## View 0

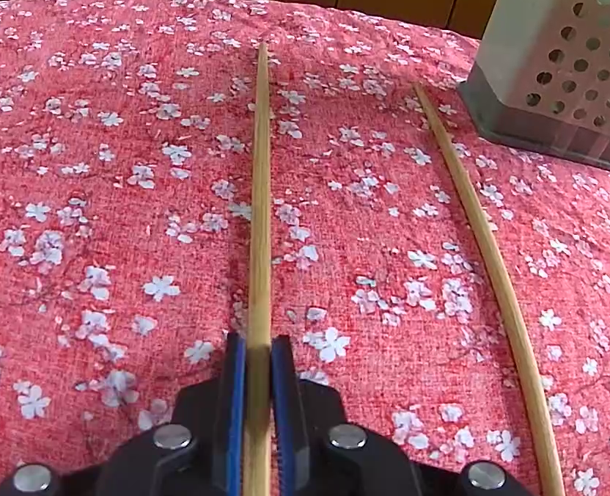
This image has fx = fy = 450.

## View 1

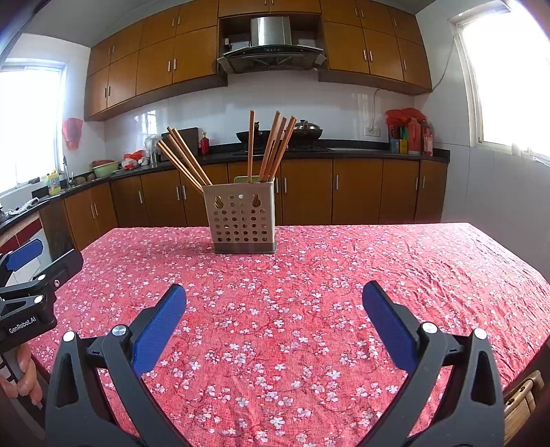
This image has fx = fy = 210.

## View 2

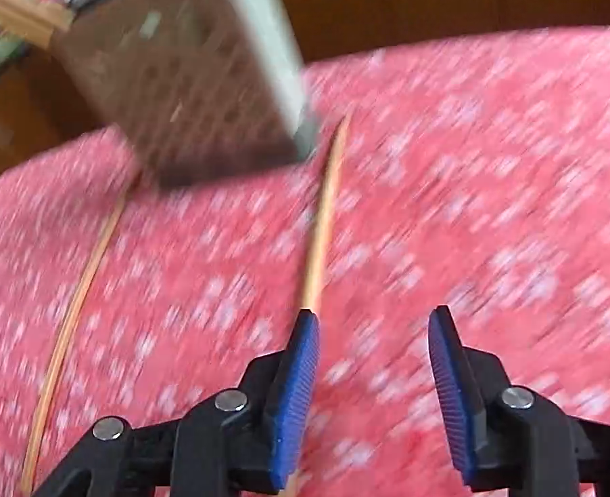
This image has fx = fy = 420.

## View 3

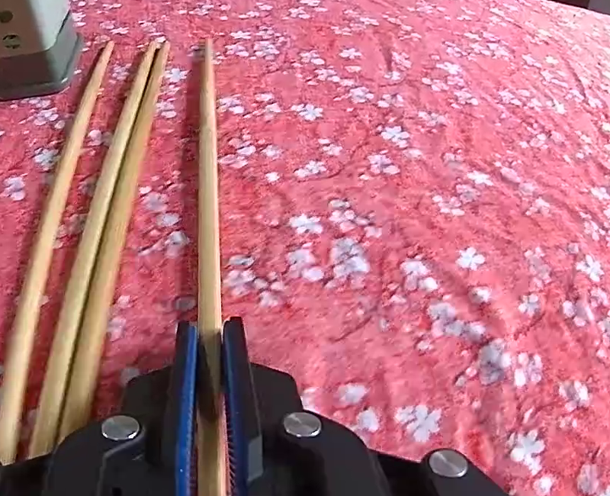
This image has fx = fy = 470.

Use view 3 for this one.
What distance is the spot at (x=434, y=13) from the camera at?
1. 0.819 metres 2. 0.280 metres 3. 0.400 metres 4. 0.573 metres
2.
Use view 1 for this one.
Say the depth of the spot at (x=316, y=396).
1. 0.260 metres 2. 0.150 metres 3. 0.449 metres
2.
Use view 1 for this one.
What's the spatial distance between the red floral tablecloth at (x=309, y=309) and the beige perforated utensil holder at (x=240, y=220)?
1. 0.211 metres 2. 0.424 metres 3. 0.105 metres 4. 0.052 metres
1.
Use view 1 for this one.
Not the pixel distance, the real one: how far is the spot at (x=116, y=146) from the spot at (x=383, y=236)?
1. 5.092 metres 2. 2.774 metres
2.
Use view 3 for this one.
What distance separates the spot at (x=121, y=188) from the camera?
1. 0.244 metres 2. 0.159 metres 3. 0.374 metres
2.
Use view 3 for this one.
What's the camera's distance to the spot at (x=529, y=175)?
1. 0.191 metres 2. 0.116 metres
1.
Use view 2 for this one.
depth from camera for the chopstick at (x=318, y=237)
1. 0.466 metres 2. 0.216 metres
2.
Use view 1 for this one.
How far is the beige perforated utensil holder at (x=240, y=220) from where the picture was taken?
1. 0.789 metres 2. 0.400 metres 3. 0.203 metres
2.
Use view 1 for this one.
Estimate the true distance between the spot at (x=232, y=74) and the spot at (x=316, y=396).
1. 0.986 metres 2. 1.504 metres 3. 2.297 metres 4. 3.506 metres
3.
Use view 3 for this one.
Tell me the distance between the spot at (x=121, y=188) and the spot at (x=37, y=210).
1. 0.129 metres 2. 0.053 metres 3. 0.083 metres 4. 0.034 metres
4.
